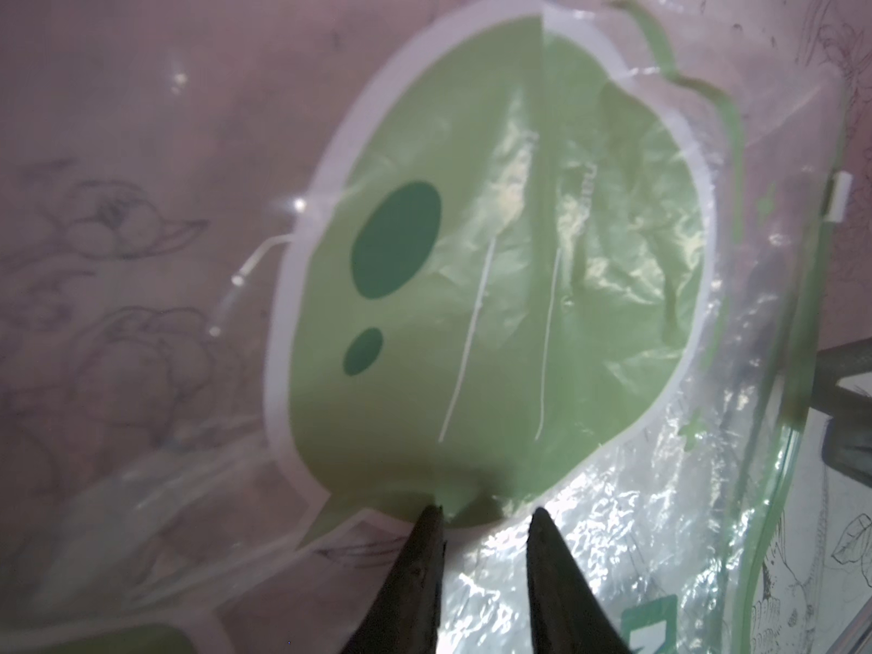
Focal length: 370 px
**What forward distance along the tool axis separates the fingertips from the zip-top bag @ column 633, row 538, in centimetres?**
2 centimetres

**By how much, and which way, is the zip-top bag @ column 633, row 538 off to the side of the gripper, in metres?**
right 0.05 metres

